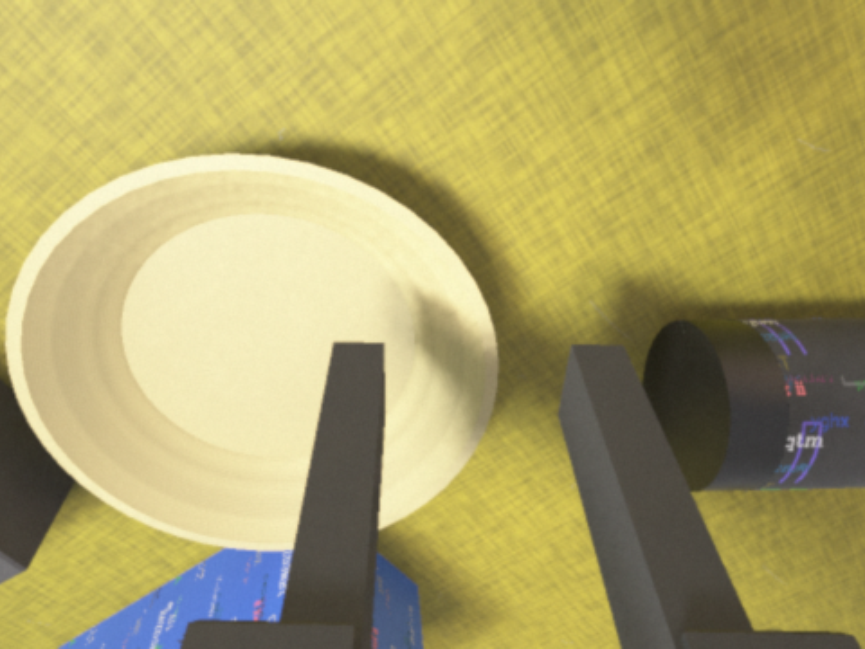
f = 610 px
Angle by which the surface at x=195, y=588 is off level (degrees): 90
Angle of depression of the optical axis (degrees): 58
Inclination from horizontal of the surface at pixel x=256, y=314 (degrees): 0
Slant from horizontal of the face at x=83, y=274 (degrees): 49
